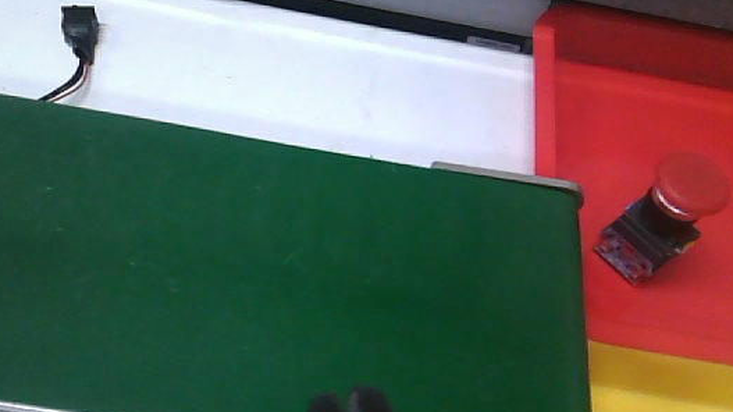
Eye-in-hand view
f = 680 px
If the photo were flipped vertically, which side would the red button at (x=691, y=188) be on, right or left?
=> right
Suppose the image is mirrored across its vertical midline. Is the red button at (x=691, y=188) then right or left of centre?
=> left
